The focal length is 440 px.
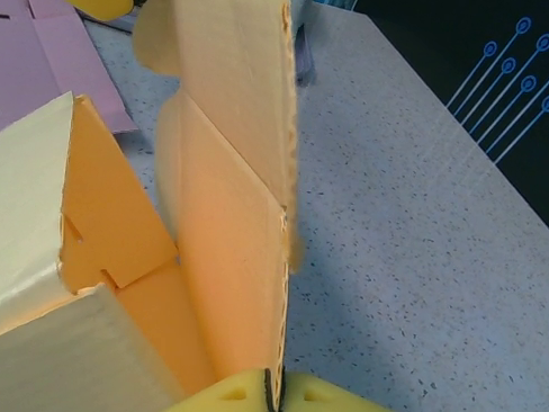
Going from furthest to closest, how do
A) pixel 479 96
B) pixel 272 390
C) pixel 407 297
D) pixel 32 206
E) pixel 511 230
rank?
pixel 479 96
pixel 511 230
pixel 407 297
pixel 32 206
pixel 272 390

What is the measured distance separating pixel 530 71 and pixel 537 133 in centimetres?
7.0

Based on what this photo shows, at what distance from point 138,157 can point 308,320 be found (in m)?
0.171

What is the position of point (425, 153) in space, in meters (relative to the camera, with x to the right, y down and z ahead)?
(0.164, -0.056, 0.484)

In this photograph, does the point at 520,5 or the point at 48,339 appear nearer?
the point at 48,339

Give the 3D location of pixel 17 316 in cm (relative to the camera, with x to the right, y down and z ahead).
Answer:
(-4.6, 2.0, 7.6)

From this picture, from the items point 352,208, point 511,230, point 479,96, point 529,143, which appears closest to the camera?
point 352,208

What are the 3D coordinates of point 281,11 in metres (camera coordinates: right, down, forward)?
(0.001, -0.030, 0.070)

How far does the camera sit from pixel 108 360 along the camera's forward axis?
8.5 centimetres

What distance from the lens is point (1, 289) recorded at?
0.077 meters

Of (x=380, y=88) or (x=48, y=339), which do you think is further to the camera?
(x=380, y=88)

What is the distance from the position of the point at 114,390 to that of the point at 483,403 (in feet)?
0.876

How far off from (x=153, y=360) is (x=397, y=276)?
269 mm

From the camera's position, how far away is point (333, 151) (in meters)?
0.424

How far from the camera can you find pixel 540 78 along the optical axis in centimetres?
48.5

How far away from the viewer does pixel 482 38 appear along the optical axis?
553 mm

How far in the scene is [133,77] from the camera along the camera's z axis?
0.397 m

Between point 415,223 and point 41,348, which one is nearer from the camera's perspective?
point 41,348

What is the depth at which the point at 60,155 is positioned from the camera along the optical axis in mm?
128

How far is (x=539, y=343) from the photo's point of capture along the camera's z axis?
0.334m

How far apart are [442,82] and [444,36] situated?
6.1 centimetres

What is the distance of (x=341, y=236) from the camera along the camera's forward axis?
0.342 meters

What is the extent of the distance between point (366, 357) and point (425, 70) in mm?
486
